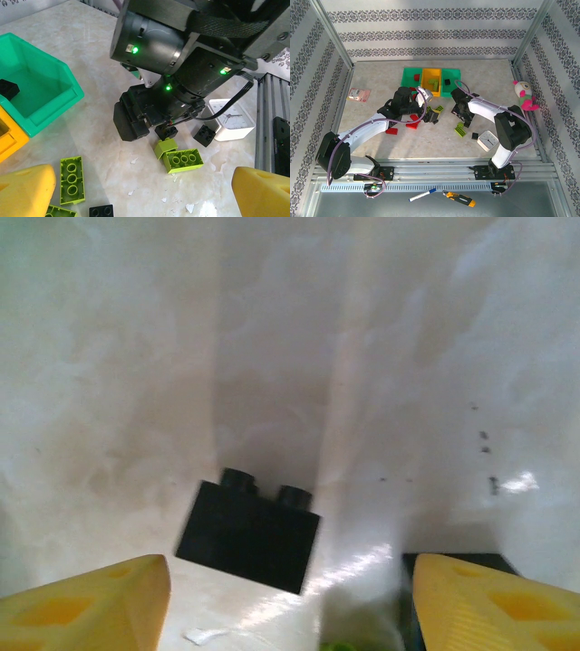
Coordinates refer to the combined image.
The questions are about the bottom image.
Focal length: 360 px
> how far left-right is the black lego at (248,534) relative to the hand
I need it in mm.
The horizontal offset in the image from the tool tip to the black lego at (248,534) is 11 millimeters to the left.
